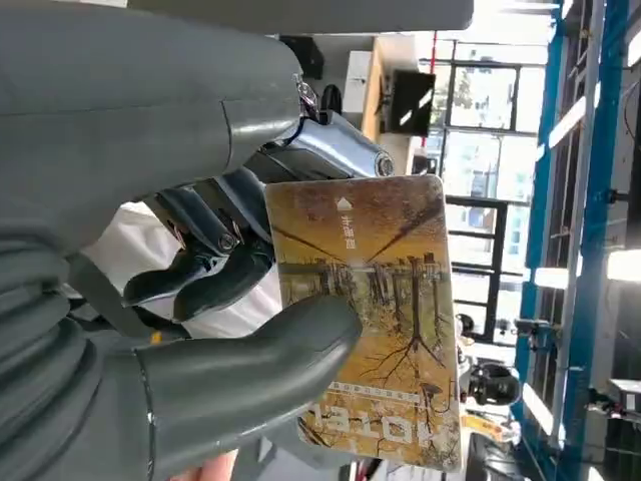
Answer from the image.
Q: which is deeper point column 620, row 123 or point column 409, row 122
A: point column 620, row 123
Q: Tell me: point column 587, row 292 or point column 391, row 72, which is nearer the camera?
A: point column 391, row 72
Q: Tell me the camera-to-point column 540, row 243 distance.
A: ~4.23 m
